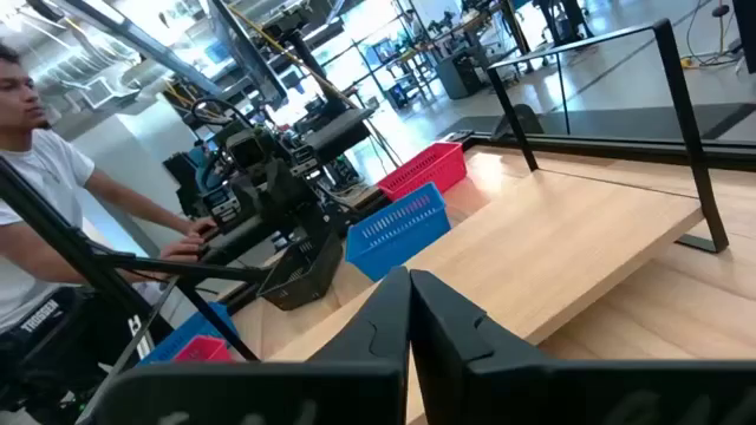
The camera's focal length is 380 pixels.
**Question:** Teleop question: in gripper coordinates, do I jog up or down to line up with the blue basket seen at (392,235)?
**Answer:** down

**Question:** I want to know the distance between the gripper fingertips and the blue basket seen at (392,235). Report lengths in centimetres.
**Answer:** 30

